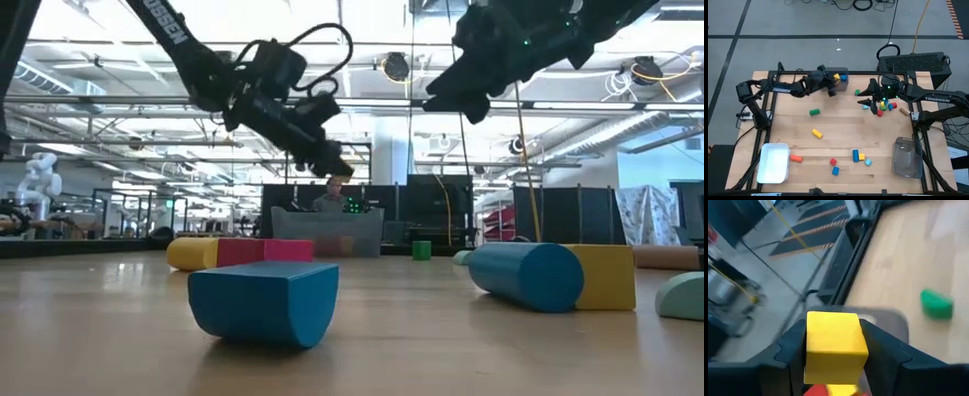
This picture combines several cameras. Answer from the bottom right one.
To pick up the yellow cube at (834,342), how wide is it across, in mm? roughly 30 mm
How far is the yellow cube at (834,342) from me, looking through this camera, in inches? roughly 3 in
